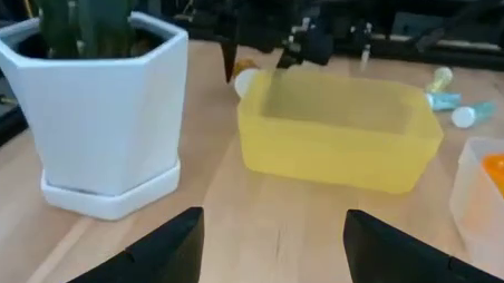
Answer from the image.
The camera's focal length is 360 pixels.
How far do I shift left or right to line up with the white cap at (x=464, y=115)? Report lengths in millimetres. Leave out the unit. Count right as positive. 271
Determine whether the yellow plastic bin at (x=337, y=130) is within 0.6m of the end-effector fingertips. Yes
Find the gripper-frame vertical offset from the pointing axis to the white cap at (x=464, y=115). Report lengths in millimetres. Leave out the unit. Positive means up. -42
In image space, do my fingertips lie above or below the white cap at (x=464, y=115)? Below
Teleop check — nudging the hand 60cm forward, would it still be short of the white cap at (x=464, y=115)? No
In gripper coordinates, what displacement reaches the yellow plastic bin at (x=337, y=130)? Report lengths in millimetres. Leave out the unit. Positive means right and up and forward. 73, -26, 216
